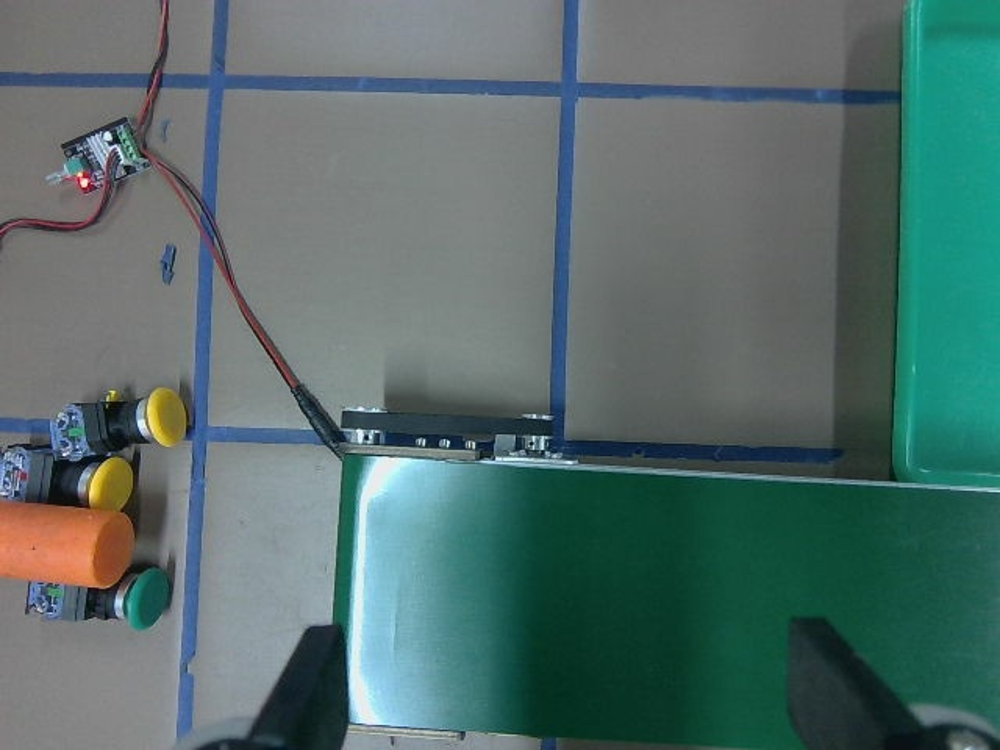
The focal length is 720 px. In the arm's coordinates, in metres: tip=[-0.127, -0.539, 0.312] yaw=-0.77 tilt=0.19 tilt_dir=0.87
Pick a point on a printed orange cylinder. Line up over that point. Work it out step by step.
Printed orange cylinder: at (50, 542)
Where the gripper would land: (537, 514)
Gap right in the image: about -0.285 m
Gap up in the image: about -0.013 m
Image right, in the arm's axes = (cos(yaw), sin(yaw)) = (cos(-0.77), sin(-0.77)) = (0.718, -0.696)
Image up, in the arm's axes = (-sin(yaw), cos(yaw)) = (0.696, 0.718)
Move = gap right * image right + gap up * image up = -0.285 * (0.718, -0.696) + (-0.013) * (0.696, 0.718) = (-0.214, 0.189) m
Target = tip + move = (-0.127, -0.539) + (-0.214, 0.189) = (-0.341, -0.350) m
Length of the move = sqrt((-0.214)^2 + 0.189^2) = 0.286 m
Already lined up (within 0.02 m)? 0.286 >= 0.02, so no
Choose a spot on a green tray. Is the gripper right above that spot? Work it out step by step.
Green tray: at (946, 430)
Where the gripper would land: (537, 514)
Gap right in the image: about 0.269 m
Gap up in the image: about 0.042 m
Image right, in the arm's axes = (cos(yaw), sin(yaw)) = (cos(-0.77), sin(-0.77)) = (0.718, -0.696)
Image up, in the arm's axes = (-sin(yaw), cos(yaw)) = (0.696, 0.718)
Move = gap right * image right + gap up * image up = 0.269 * (0.718, -0.696) + 0.042 * (0.696, 0.718) = (0.222, -0.157) m
Target = tip + move = (-0.127, -0.539) + (0.222, -0.157) = (0.095, -0.696) m
Length of the move = sqrt(0.222^2 + (-0.157)^2) = 0.272 m
Lined up (within 0.02 m)? 0.272 >= 0.02, so no
